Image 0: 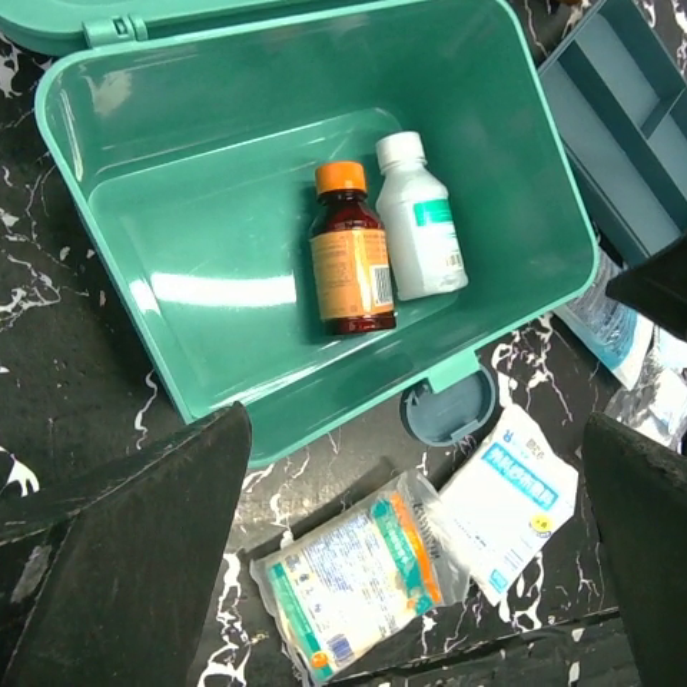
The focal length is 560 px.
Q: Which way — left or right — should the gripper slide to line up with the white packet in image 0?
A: right
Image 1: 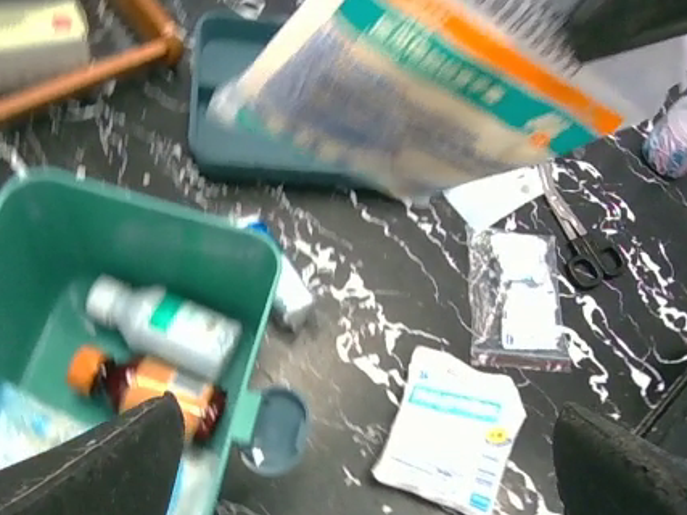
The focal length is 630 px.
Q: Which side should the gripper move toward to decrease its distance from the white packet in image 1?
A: right
